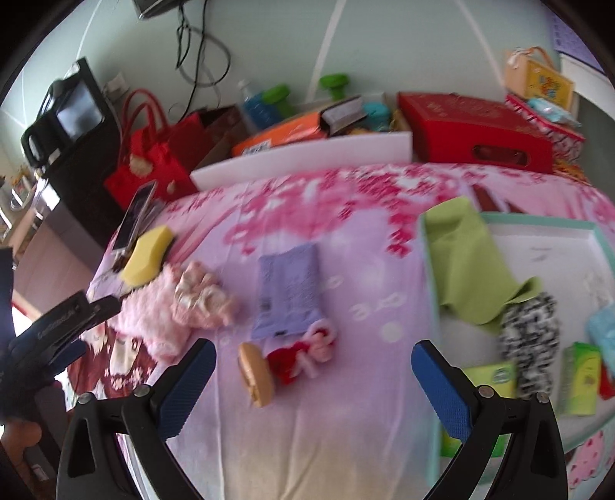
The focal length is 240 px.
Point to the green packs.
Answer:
(580, 379)

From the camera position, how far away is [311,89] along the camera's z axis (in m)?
0.495

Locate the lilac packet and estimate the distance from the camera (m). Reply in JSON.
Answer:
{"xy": [288, 292], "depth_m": 0.201}

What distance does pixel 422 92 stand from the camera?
423mm

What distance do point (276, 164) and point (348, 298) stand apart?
10.91 inches

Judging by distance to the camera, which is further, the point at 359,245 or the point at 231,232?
the point at 231,232

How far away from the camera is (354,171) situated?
326 millimetres

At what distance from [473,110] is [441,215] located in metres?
0.384

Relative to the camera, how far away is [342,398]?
0.519 ft

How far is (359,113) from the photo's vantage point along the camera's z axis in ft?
1.270

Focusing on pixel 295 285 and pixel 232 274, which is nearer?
pixel 295 285

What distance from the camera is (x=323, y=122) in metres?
0.310

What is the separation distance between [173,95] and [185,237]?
567 mm

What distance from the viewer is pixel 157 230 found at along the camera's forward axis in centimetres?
30.8

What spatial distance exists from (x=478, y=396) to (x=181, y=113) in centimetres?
86.5

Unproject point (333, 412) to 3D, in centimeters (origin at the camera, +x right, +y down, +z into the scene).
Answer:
(1.6, 10.5, 15.3)

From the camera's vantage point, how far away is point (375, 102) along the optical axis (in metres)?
0.485

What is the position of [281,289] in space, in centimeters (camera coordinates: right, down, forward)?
(-2.6, 1.6, 20.4)

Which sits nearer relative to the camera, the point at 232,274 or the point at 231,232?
the point at 232,274
